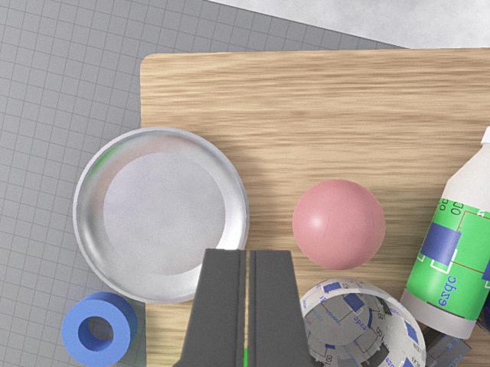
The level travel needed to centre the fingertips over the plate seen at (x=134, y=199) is 9 cm.
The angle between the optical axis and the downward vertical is 5 degrees.
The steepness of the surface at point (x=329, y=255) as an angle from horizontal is 37 degrees.
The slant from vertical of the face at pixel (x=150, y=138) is 60 degrees.
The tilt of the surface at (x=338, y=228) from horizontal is 9 degrees.
